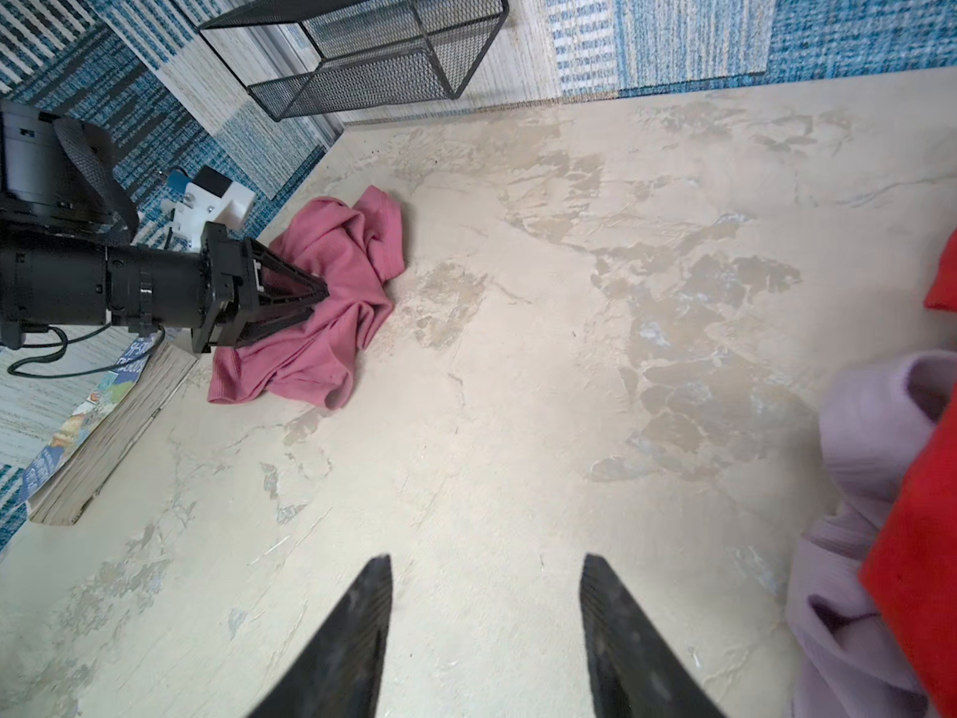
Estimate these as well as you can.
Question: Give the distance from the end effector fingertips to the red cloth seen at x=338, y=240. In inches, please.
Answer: 14.6 inches.

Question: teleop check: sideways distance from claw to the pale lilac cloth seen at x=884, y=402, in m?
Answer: Right 0.148 meters.

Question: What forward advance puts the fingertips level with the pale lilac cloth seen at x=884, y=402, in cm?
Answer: 6.1 centimeters.

